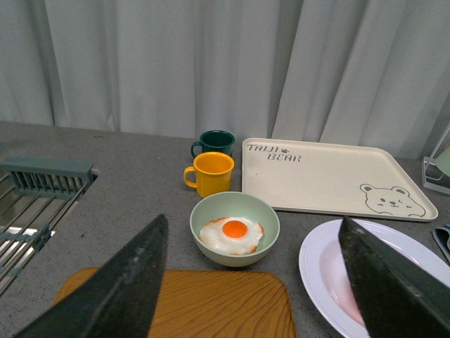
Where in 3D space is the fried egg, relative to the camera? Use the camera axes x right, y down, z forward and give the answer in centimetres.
[0.7, 9.6, 43.4]

